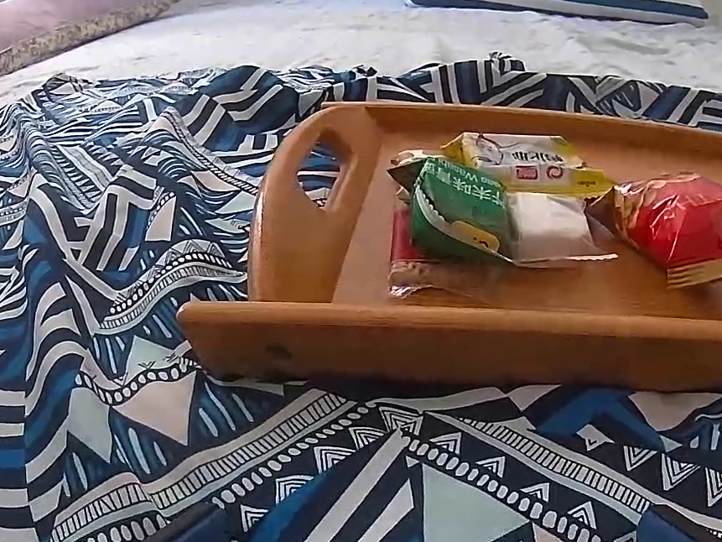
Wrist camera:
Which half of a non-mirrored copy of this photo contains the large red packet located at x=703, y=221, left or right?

right

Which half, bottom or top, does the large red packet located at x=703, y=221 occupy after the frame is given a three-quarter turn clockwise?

top

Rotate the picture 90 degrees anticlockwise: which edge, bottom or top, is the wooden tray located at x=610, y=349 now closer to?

top

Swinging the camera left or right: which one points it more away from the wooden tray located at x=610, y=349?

left

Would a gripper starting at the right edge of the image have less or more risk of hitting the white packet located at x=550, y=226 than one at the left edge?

more

